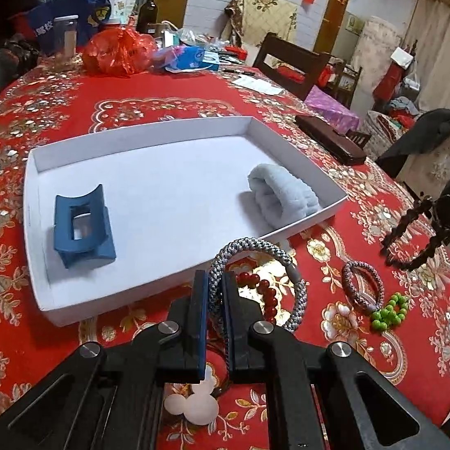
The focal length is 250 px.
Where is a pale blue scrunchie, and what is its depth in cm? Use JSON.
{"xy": [285, 199], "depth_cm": 23.6}
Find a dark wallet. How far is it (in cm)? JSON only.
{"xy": [347, 153], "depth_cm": 42.0}
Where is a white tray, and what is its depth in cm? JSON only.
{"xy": [178, 196], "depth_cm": 27.0}
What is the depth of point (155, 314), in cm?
17.9
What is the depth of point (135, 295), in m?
0.17
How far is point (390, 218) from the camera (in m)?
0.34
